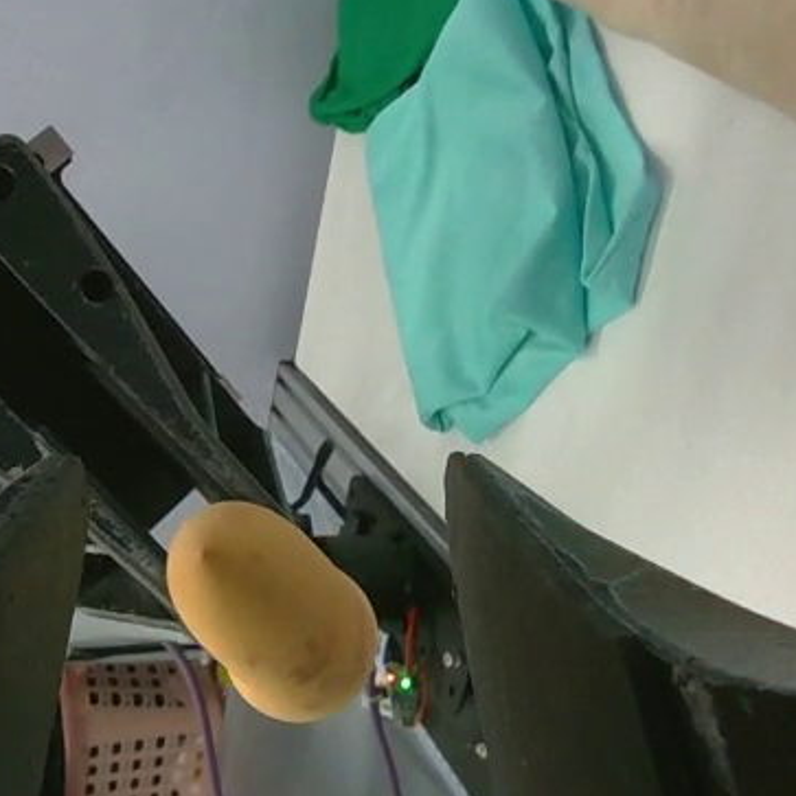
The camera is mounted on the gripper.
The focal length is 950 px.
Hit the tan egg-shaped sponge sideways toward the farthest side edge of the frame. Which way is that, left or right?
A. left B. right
B.
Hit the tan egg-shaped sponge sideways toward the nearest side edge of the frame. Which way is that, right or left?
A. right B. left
B.
